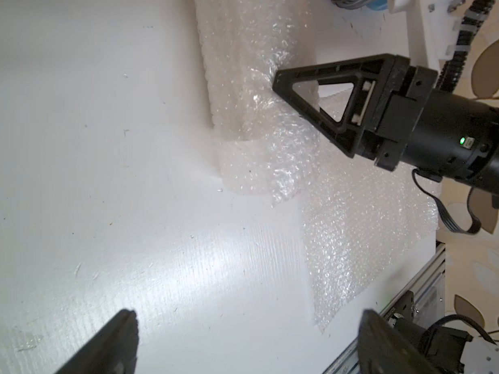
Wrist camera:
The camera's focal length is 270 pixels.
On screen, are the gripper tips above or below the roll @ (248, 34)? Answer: In the image, the gripper tips are below the roll @ (248, 34).
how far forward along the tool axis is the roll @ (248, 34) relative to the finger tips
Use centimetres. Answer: Close to 18.0 cm.
